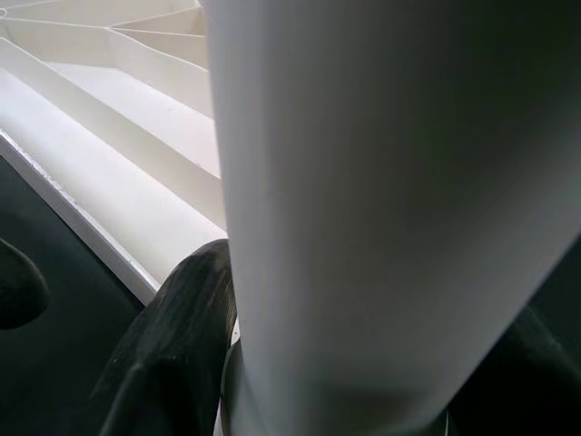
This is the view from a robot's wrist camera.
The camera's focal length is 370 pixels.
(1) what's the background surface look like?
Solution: Dark and plain, nearly black
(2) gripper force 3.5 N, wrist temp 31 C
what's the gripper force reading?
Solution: The gripper force is 3.5 N.
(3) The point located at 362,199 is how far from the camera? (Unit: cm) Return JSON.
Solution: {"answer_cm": 4.9}
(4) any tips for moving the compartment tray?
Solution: Keep it level, lift by the outer rim
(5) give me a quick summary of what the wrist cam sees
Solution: A smooth pale grey object fills most of the view right up close, with dark gripper fingers by it and a white divided tray on a dark surface behind.
